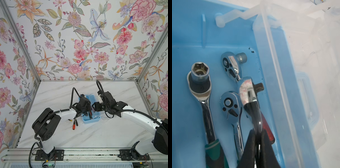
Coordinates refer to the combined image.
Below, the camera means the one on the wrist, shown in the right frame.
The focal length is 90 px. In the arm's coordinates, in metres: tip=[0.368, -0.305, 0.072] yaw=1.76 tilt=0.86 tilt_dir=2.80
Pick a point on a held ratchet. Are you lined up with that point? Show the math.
Held ratchet: pixel (248, 93)
Spot straight below the gripper: (240, 127)
Gap right in the picture ≈ -0.017 m, after correcting for the viewing angle (in raw pixels, the point is right of the landing spot)
Gap up in the picture ≈ 0.038 m
Picture right, in the arm's axes = (cos(yaw), sin(yaw)) = (cos(1.76), sin(1.76)) = (-0.188, 0.982)
Picture up, in the arm's axes = (-sin(yaw), cos(yaw)) = (-0.982, -0.188)
Move = gap right × picture right + gap up × picture up = -0.017 × (-0.188, 0.982) + 0.038 × (-0.982, -0.188) = (-0.034, -0.024) m
New position = tip + move = (0.368, -0.305) + (-0.034, -0.024) = (0.334, -0.329) m
Length of the move = √((-0.034)² + (-0.024)²) = 0.042 m
Lined up (within 0.02 m)? 0.042 ≥ 0.02, so no
